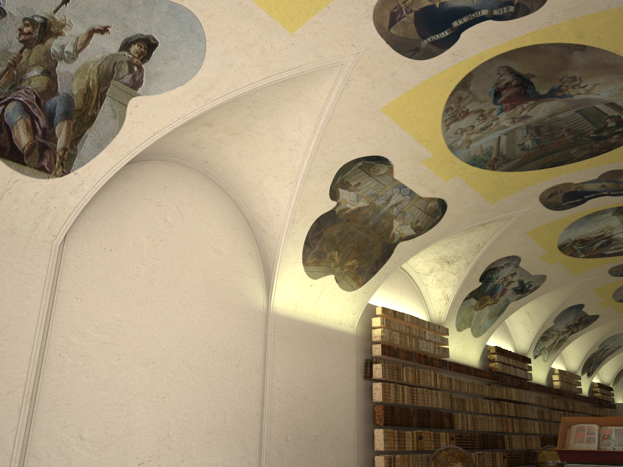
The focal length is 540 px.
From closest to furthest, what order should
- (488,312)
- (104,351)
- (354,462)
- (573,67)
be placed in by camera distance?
(104,351)
(573,67)
(354,462)
(488,312)

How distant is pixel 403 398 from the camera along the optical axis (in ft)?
45.7

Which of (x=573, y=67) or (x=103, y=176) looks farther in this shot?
(x=573, y=67)

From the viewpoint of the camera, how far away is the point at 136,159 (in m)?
9.65

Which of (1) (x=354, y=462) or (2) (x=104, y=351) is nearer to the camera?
(2) (x=104, y=351)

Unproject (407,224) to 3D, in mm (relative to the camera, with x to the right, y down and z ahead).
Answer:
(2364, -481, 13227)

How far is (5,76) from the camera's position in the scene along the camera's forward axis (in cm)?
693

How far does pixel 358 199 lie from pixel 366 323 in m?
4.16

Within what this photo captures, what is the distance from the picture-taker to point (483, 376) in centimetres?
1838

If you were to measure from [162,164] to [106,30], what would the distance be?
324 centimetres

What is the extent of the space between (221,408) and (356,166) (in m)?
5.40

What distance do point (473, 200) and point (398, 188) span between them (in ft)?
7.97

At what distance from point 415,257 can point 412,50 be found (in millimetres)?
8452

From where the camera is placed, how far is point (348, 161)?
10762mm

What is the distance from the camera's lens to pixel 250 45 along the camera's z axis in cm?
802

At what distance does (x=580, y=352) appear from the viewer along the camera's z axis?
2836 cm

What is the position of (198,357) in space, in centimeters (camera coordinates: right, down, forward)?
(-207, 207, 985)

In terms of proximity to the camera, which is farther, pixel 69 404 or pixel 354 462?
pixel 354 462

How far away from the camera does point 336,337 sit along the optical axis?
43.1 ft

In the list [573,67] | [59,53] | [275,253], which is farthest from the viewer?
[275,253]

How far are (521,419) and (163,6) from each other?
19.2 meters

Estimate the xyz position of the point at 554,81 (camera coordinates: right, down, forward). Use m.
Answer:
(4.25, -2.84, 9.43)

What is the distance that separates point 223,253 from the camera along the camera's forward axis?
35.6 ft
